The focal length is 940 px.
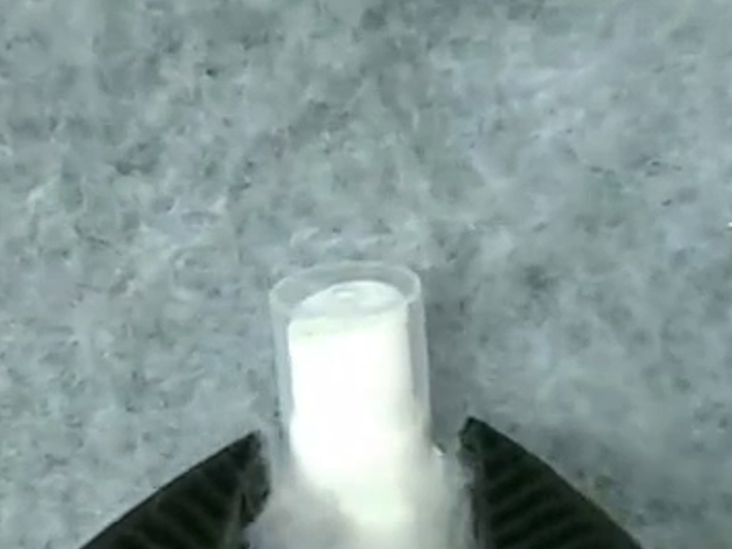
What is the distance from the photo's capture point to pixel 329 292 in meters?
0.117

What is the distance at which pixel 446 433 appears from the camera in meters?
0.129

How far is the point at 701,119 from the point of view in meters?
0.111

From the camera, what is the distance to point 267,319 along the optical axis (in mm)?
122

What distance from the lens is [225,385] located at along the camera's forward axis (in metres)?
0.126

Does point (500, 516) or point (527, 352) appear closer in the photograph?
point (500, 516)

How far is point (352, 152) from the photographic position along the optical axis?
4.43 inches

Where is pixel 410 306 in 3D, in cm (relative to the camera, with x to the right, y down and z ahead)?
(0.5, 0.4, 11.4)

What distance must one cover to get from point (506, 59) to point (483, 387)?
1.71 inches

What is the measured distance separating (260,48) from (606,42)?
39mm

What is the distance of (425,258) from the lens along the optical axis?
0.118 metres

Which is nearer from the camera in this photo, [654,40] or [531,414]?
[654,40]

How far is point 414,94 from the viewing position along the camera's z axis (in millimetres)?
110

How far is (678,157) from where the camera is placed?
113mm

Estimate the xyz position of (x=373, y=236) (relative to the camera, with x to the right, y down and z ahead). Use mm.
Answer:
(1, -5, 117)

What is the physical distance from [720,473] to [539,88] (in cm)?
6.1

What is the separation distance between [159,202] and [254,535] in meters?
0.044

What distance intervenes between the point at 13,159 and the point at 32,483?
0.049 meters

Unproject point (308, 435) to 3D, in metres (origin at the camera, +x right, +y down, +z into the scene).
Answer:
(-0.007, 0.019, 0.112)

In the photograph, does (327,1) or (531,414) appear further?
(531,414)

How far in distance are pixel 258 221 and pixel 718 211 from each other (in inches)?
2.19
